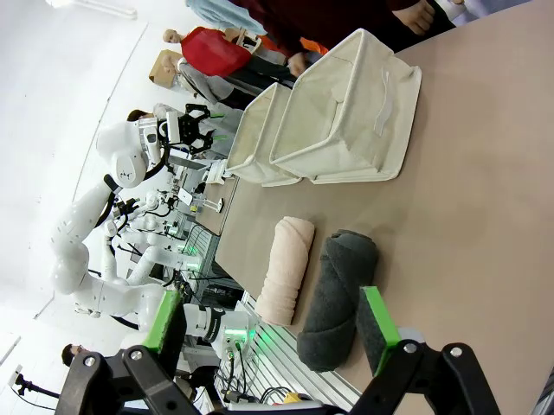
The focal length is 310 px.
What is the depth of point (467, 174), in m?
0.344
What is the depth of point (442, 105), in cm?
41.2
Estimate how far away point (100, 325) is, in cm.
391.4
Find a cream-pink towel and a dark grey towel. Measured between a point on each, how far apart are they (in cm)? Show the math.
Cream-pink towel: pixel (286, 271), depth ≈ 59.3 cm
Dark grey towel: pixel (340, 298), depth ≈ 41.5 cm
Difference in the image plane ≈ 7.1 cm
Depth difference = 59.3 - 41.5 = 17.8 cm
Distance = sqrt(difference in the image plane^2 + depth difference^2) = sqrt(7.1^2 + 17.8^2) = 19.2 cm
